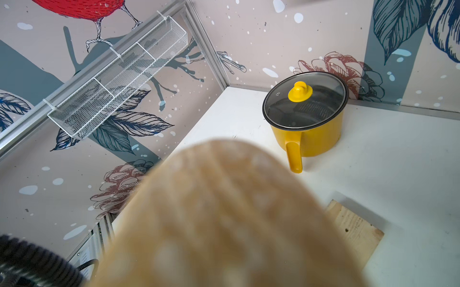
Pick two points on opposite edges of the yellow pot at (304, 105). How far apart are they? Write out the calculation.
Real size ≈ 18.9 cm
Edge pixels: (292, 76), (329, 149)
Apparent size = √((329 − 292)² + (149 − 76)²) = 82 px
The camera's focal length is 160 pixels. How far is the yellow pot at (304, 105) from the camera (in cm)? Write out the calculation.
Distance = focal length × real size / apparent size = 160 × 18.9 / 82 = 36.9 cm
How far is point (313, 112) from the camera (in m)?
0.325
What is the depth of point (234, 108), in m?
0.658
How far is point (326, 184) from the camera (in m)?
0.356
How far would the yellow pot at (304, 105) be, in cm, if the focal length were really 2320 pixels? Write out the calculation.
Distance = focal length × real size / apparent size = 2320 × 18.9 / 82 = 534.7 cm
